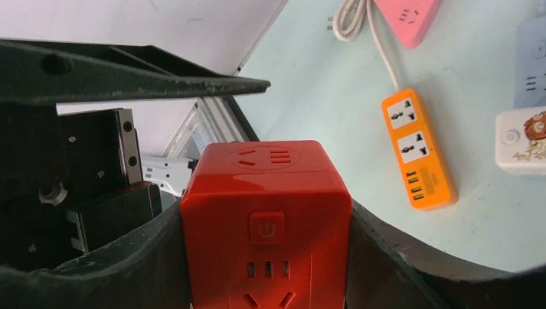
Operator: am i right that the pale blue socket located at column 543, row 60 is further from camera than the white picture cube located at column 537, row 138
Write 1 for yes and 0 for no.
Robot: 1
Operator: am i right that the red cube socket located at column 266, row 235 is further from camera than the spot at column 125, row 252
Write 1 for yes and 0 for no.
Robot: 1
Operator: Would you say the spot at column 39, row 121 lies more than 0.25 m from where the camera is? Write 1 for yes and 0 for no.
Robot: 0
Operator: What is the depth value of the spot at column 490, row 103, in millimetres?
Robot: About 400 mm.
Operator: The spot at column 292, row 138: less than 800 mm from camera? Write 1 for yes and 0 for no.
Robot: 1
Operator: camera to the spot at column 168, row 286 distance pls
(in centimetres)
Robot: Depth: 9.4 cm.
